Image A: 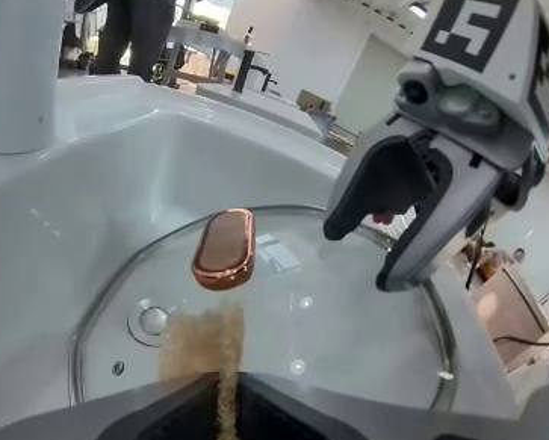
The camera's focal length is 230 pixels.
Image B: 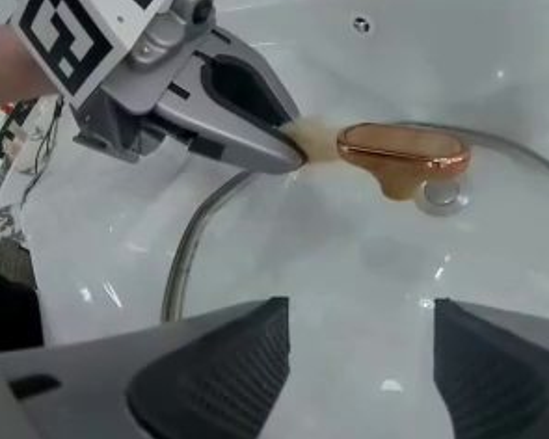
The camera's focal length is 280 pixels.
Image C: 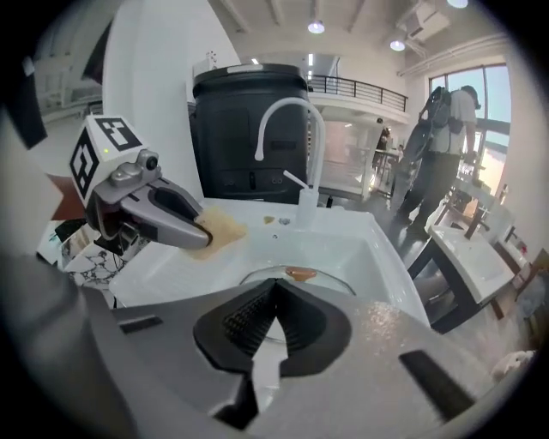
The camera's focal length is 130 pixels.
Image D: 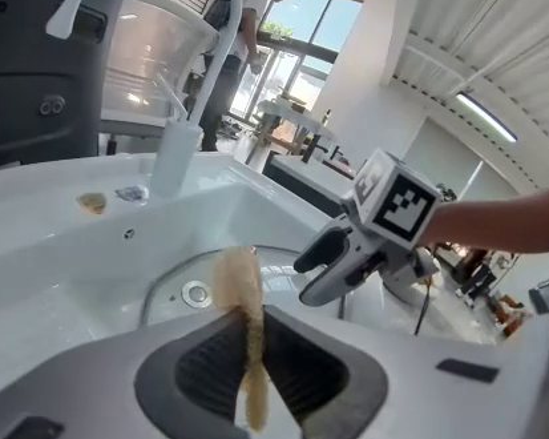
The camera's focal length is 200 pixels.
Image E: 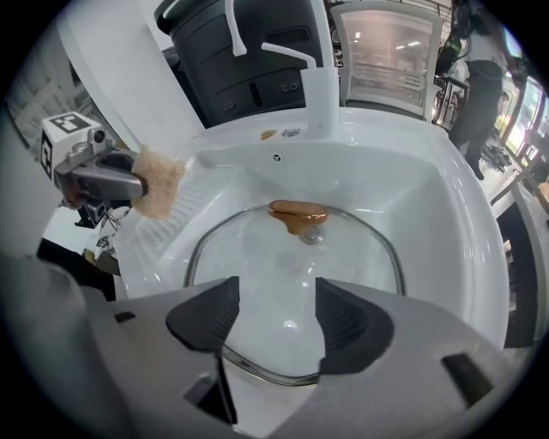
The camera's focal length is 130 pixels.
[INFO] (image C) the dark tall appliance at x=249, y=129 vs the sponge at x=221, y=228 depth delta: 13.0 inches.
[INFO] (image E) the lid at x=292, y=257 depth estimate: 10.7 inches.
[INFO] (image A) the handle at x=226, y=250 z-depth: 4.9 inches.
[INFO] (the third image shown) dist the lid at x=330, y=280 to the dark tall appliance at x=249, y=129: 25.7 inches.
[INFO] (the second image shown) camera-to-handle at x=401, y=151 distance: 5.0 inches.
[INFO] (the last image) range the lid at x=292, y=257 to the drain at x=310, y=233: 2.6 inches.
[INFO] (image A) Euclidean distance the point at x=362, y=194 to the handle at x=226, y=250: 4.8 inches.
